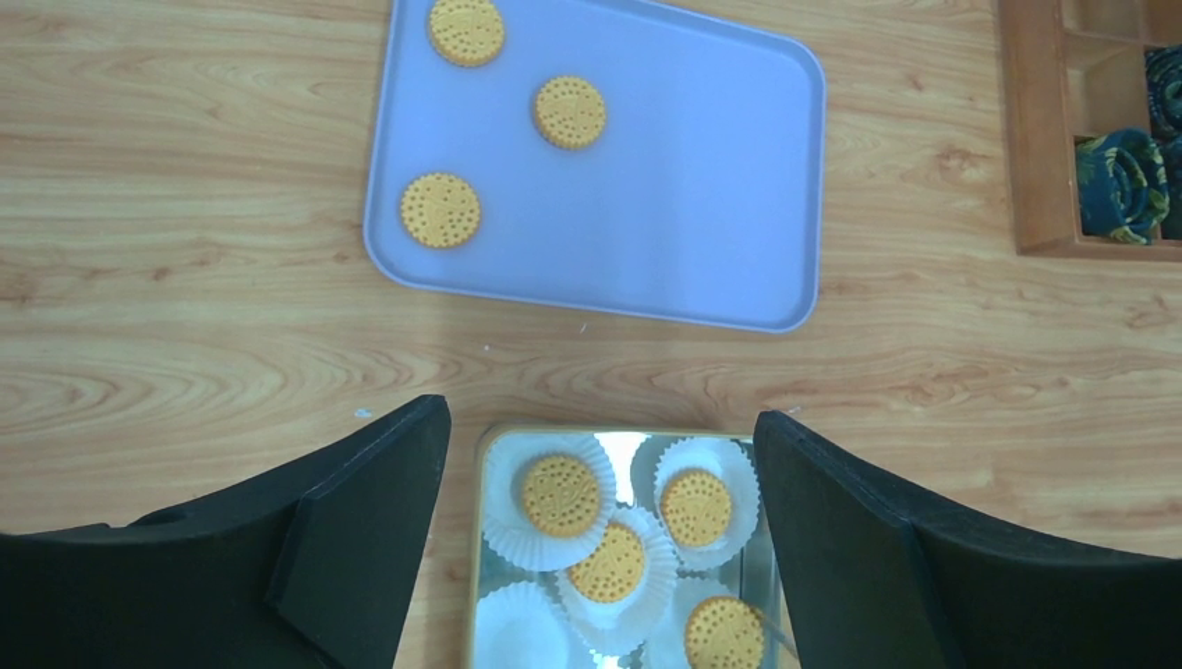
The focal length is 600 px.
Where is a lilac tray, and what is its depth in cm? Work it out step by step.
Location: (699, 183)
Endpoints: (377, 125), (823, 181)
Size in the image = sqrt((823 - 377)^2 + (181 - 125)^2) = 450 px
True size: about 31.3 cm
Distance = focal length * true size / size in the image = 600 * 31.3 / 450 = 41.7 cm
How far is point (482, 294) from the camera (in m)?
0.377
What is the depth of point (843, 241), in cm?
45.6
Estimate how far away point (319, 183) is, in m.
0.364
